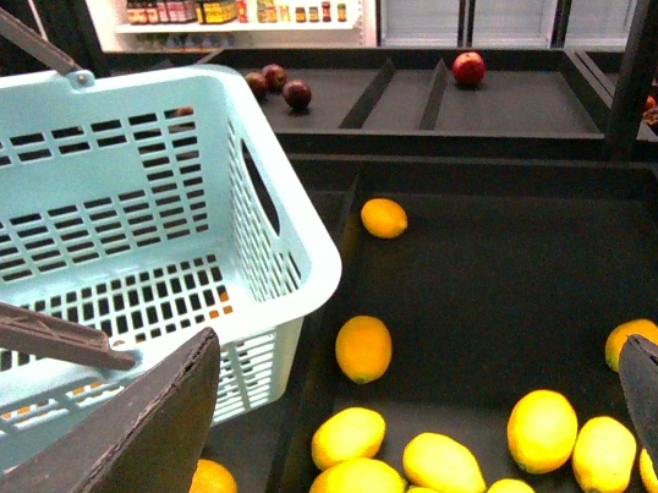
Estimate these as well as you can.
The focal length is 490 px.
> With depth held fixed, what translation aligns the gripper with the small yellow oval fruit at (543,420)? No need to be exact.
right 0.16 meters and down 0.33 meters
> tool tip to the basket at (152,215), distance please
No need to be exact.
0.45 meters
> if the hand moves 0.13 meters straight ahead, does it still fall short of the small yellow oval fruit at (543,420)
yes
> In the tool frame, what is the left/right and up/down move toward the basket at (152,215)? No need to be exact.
left 0.24 meters and down 0.15 meters
